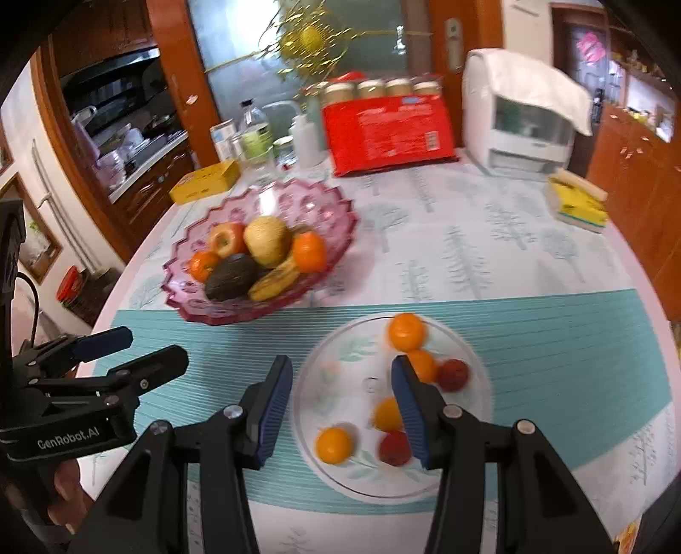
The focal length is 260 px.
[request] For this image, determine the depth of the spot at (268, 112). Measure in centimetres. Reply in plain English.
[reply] The z-distance from the camera to the spot at (268, 112) is 55.7 cm.
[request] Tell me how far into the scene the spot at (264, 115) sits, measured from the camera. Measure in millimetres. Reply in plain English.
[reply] The distance between the lens and the spot at (264, 115) is 517 mm.
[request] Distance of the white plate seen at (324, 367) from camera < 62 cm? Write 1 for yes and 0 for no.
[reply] 1
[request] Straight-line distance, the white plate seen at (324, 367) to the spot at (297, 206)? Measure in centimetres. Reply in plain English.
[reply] Between the white plate seen at (324, 367) and the spot at (297, 206), the distance is 25.8 cm.
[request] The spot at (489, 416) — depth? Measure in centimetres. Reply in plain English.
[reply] The distance between the lens and the spot at (489, 416) is 20.9 cm.
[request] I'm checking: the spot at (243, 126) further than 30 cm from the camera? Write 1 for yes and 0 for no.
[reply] 1
